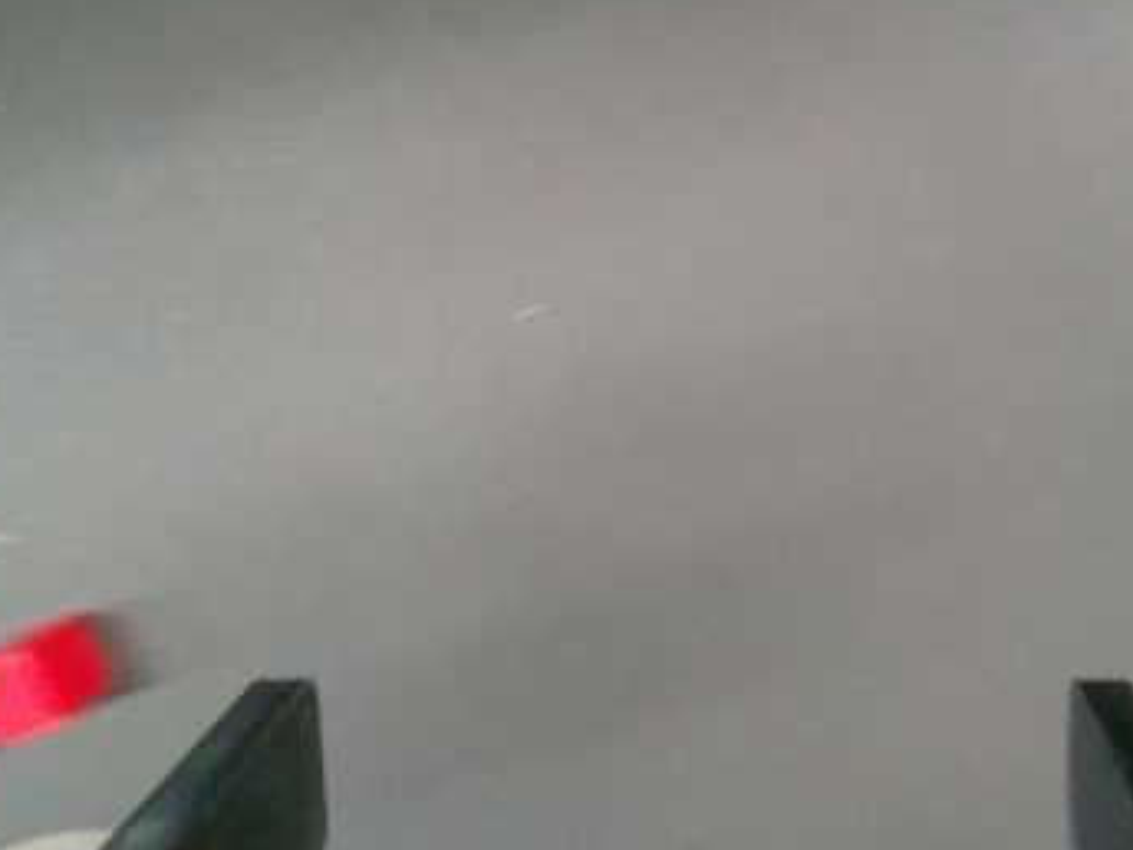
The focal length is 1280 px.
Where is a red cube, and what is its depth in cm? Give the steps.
Location: (24, 686)
Opposite edges: (16, 641), (53, 725)
Apparent size = sqrt((53 - 16)**2 + (725 - 641)**2) = 92 px
Actual size ~ 3.8 cm
Distance from the camera = focal length * actual size / apparent size = 1280 * 3.8 / 92 = 52.9 cm
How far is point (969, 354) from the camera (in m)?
0.478
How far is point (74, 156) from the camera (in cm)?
50.3
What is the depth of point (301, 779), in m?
0.147
